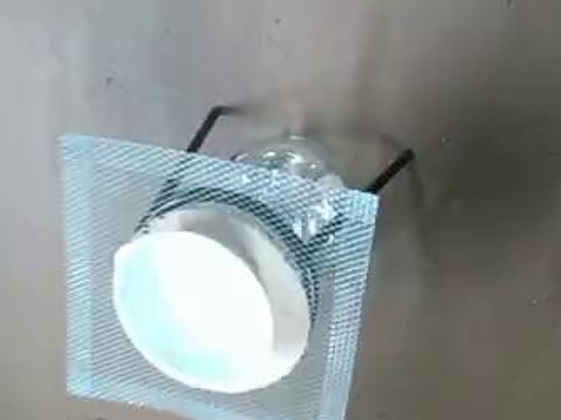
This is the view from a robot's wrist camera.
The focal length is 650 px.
In this image, the depth of the white crucible at pixel (211, 305) is roughly 24 centimeters.
Relative to the camera, pixel (419, 238) sits at a depth of 36 centimeters.
From the look of it, pixel (275, 143) is 36 centimeters from the camera.
Comparing how far pixel (208, 146) and pixel (248, 253) are from the camera, the farther is pixel (208, 146).
For pixel (223, 387) versus pixel (479, 310), closer to the camera is pixel (223, 387).
In camera coordinates, pixel (426, 171) has a depth of 35 centimeters.
